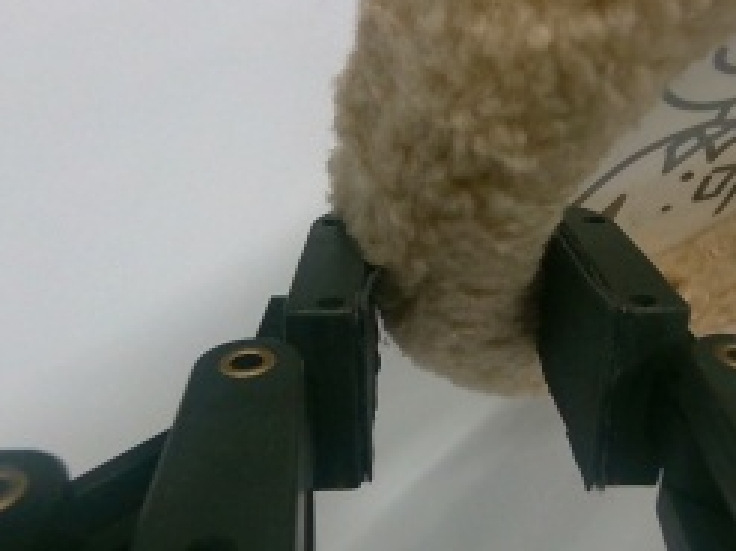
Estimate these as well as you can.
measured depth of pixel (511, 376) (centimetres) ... 11.0
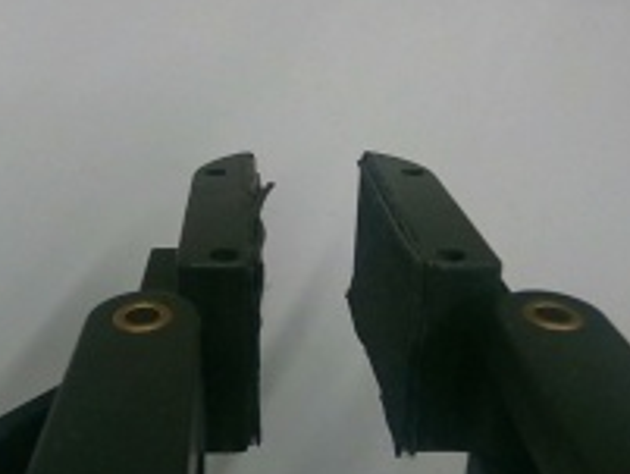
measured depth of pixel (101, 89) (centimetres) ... 15.4
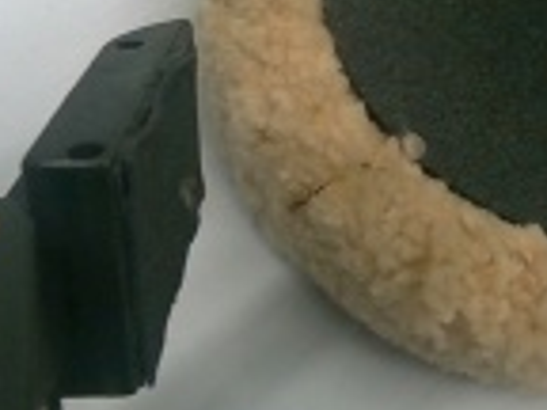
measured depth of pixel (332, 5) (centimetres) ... 14.1
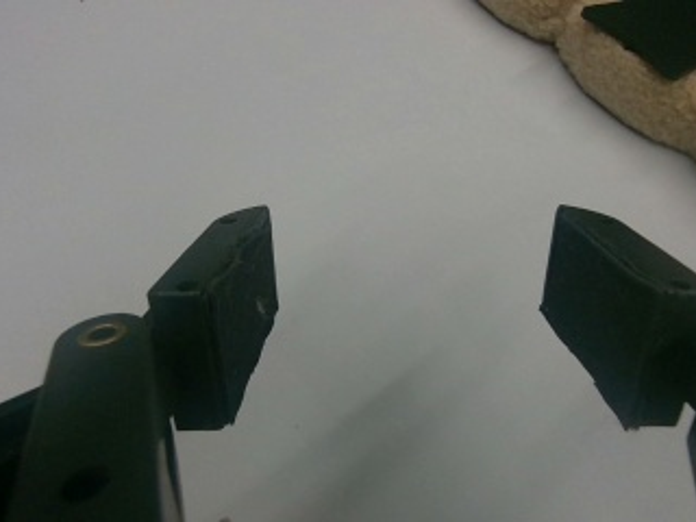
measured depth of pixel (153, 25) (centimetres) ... 26.1
